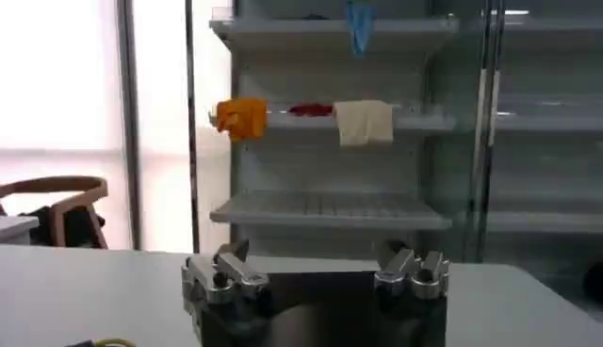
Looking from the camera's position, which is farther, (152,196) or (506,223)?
(152,196)

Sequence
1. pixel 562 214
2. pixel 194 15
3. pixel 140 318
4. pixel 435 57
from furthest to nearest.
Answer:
pixel 435 57 > pixel 562 214 > pixel 194 15 > pixel 140 318

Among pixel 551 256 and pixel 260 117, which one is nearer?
pixel 260 117

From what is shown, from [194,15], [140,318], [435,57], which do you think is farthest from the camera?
[435,57]

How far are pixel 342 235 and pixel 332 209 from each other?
32.4 cm

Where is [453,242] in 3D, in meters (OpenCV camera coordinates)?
(0.570, 0.242, 1.192)

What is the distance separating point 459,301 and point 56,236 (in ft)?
5.319

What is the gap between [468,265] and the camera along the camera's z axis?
1.982 feet

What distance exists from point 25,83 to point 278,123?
1761mm

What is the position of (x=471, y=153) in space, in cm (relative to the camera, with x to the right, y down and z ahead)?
(54.5, -8.6, 101.6)

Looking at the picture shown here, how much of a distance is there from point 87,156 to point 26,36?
29.95 inches

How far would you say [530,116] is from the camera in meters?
1.075

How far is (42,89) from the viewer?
184.8cm

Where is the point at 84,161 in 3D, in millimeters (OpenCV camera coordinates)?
(-1340, -109, 1875)

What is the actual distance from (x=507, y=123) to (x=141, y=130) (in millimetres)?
1811

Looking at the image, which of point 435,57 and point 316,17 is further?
point 435,57

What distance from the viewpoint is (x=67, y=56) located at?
1.806 m

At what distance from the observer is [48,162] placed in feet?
6.283

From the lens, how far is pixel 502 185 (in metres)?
1.441

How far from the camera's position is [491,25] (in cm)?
92.0

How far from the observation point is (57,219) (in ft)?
4.493

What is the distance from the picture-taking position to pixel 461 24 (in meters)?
1.101

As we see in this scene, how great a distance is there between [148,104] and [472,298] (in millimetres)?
1853
